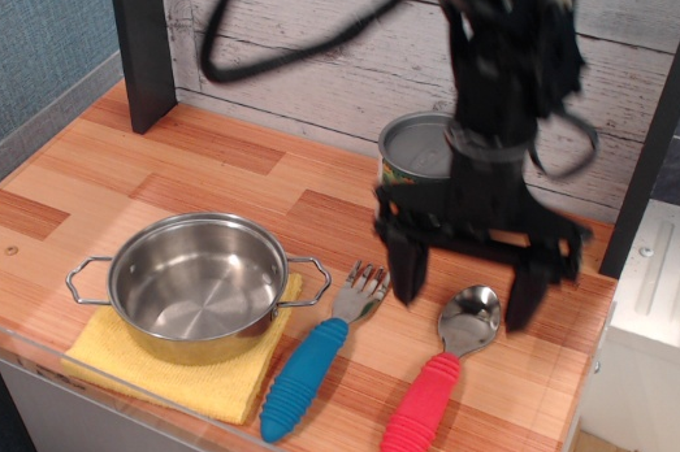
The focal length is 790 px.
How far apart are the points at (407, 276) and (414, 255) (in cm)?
1.6
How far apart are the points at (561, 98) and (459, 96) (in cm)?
4.2
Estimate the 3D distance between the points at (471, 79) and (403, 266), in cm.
10.9
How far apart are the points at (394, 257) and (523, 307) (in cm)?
6.7
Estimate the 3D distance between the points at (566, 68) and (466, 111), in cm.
4.2
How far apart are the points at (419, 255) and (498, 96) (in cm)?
11.2
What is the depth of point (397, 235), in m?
0.387
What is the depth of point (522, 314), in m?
0.391
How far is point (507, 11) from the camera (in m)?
0.271
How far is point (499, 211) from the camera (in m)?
0.357
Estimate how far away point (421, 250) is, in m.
0.412
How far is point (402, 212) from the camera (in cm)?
39.1
